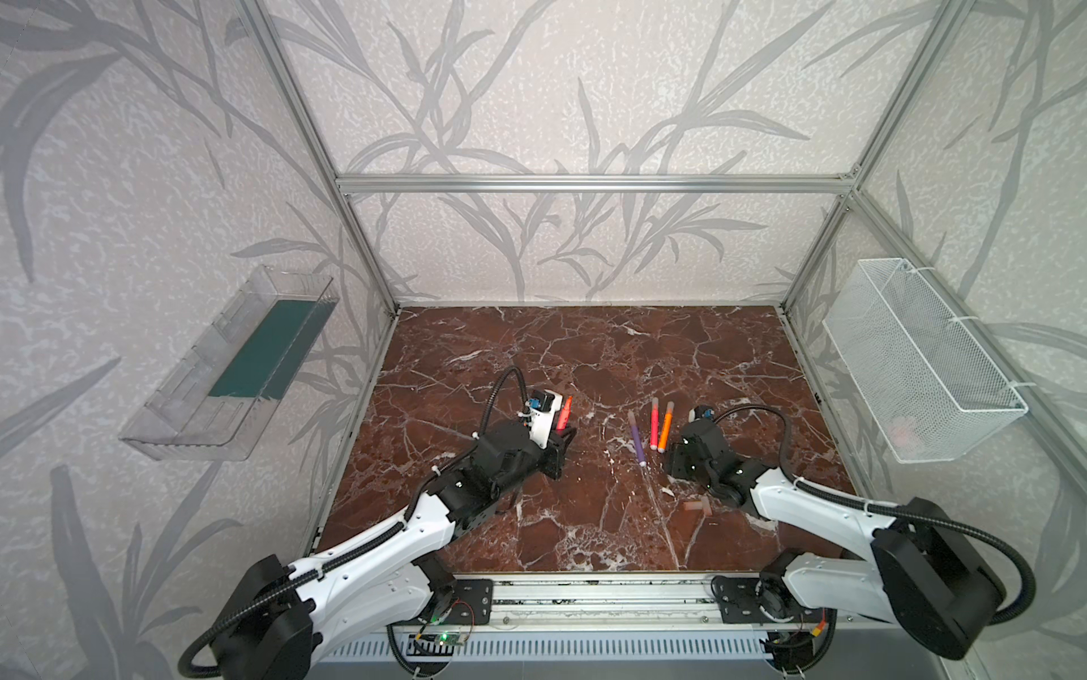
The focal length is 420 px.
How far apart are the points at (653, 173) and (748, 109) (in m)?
0.224
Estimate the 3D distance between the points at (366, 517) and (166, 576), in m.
0.308
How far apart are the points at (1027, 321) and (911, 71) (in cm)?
51.2
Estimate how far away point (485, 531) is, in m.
0.836
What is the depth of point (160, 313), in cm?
57.8
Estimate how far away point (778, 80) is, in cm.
82.7
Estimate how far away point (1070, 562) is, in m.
0.573
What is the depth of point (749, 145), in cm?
92.4
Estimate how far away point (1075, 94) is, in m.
0.570
